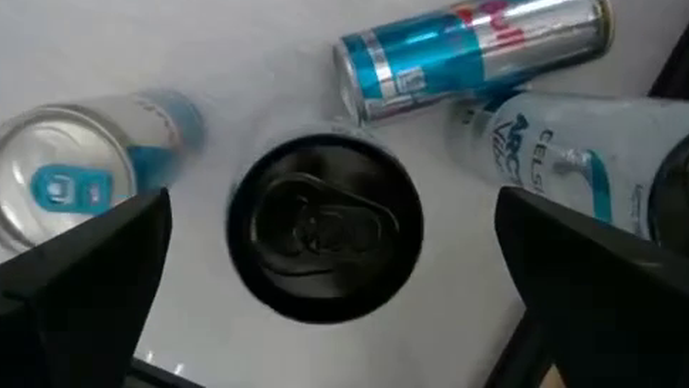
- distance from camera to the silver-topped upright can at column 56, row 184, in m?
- The camera is 0.149 m from the silver-topped upright can at column 56, row 184.
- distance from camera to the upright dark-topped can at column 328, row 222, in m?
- The camera is 0.128 m from the upright dark-topped can at column 328, row 222.
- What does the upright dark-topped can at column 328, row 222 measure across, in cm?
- 5.4 cm wide.
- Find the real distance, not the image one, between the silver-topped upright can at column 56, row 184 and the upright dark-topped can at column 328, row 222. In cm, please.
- It comes to 9.0 cm.
